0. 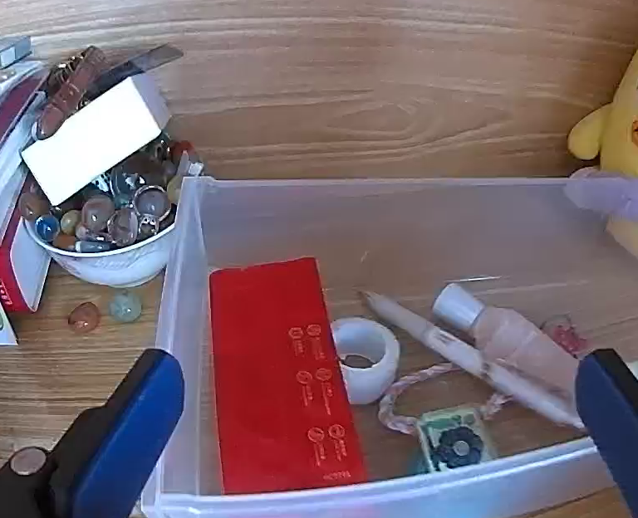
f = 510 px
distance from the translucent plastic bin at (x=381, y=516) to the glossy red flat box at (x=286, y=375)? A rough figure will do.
8 cm
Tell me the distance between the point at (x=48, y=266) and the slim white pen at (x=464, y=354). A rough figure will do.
24 cm
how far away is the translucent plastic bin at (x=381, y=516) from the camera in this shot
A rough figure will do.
15 cm
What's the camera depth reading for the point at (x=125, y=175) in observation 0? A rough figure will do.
27 cm
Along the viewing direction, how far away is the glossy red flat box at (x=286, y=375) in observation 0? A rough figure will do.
21 cm
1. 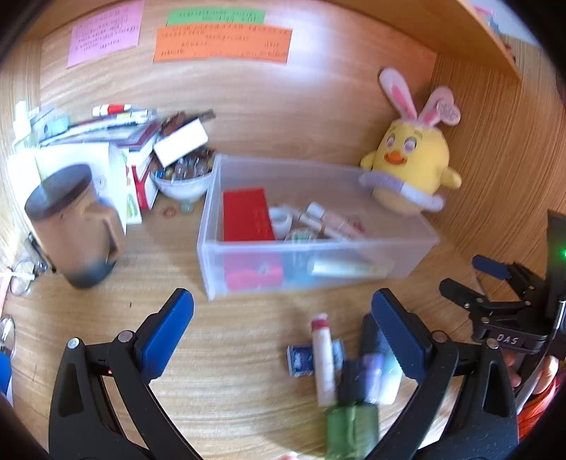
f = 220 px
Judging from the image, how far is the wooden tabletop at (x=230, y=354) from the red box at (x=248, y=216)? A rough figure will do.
15 cm
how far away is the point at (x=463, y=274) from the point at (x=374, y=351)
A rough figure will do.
26 cm
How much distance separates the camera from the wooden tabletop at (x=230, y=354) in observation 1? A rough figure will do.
16 cm
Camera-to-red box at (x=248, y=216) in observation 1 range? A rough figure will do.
24 cm
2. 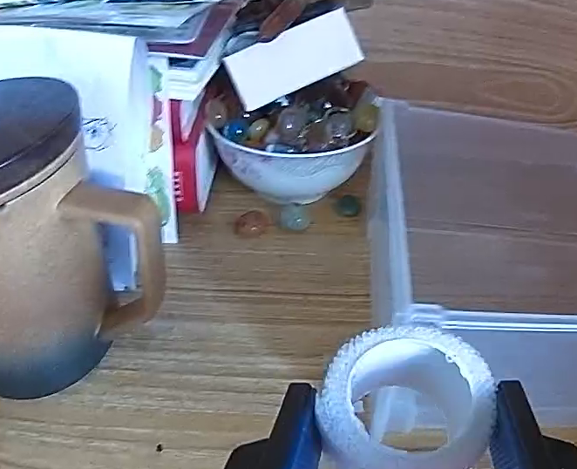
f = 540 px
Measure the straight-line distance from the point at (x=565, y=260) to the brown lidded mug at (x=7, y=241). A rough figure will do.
30 cm
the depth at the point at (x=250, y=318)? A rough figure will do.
26 cm
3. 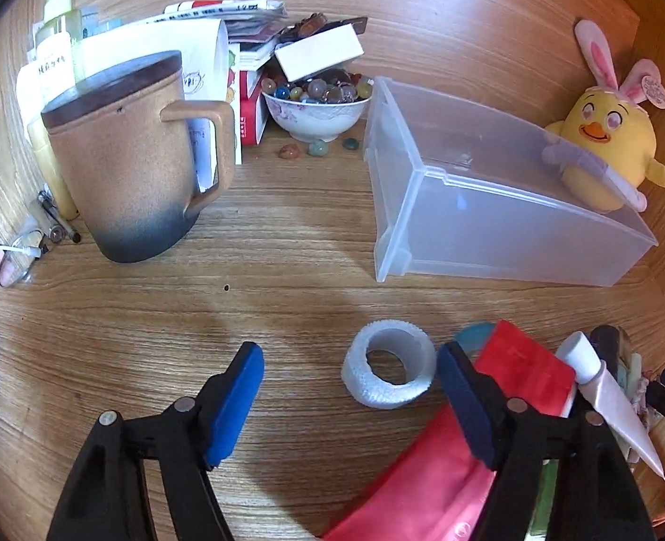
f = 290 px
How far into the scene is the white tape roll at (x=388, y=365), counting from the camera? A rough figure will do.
14 cm
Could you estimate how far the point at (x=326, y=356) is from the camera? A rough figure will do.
14 cm
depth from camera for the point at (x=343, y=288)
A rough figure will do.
16 cm
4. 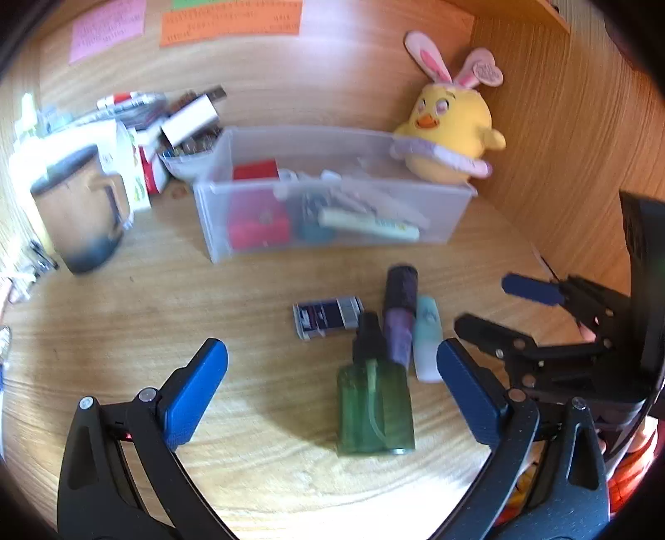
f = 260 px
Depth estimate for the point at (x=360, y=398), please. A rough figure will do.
11 cm
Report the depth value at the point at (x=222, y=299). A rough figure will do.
19 cm
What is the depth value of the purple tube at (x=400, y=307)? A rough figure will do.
17 cm
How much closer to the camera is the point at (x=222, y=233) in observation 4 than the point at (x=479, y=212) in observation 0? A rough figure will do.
7 cm
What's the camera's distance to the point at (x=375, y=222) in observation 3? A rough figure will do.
20 cm
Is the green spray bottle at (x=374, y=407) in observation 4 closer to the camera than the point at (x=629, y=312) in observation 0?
yep
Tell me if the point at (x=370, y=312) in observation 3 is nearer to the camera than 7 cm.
nope
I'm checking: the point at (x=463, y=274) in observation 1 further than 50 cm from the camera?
nope
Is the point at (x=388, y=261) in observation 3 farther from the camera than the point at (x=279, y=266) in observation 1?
nope
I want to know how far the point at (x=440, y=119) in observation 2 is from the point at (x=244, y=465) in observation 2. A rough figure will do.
23 cm
